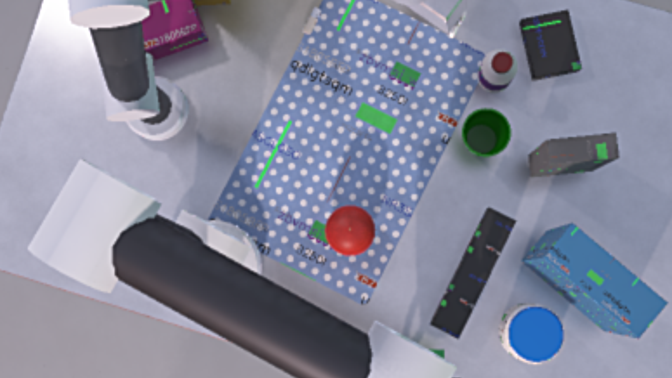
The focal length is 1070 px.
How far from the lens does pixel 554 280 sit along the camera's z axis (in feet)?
4.896

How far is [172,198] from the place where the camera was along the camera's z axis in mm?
1626

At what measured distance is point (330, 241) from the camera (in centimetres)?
155.8

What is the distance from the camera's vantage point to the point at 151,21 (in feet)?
5.180

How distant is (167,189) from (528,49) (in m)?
0.583

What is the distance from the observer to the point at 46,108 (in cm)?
164.5

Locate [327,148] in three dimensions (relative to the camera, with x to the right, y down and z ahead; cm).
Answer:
(-1.3, -6.2, 162.2)

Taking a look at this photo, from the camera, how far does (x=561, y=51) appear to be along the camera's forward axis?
5.235 feet

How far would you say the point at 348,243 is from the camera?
5.068 feet

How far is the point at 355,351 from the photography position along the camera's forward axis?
46.70 inches

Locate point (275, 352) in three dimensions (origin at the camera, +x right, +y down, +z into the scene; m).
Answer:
(-0.066, 0.179, 1.185)

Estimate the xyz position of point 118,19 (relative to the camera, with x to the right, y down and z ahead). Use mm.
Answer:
(-198, -154, 975)

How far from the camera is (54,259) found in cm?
116.2
